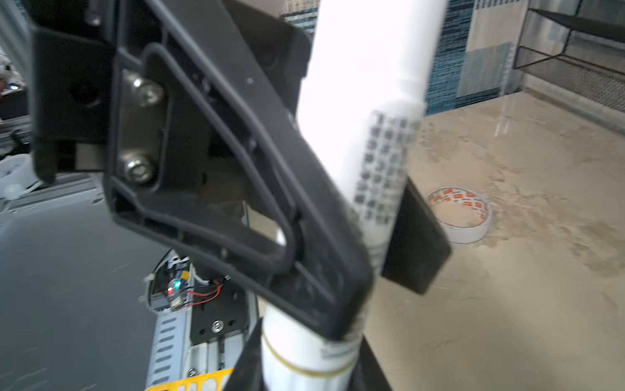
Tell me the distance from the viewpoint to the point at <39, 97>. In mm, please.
69
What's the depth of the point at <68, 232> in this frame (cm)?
51.1
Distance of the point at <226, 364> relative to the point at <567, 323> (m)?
0.372
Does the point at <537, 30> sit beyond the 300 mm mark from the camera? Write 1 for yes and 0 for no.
1
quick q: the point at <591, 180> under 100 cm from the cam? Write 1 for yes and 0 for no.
1
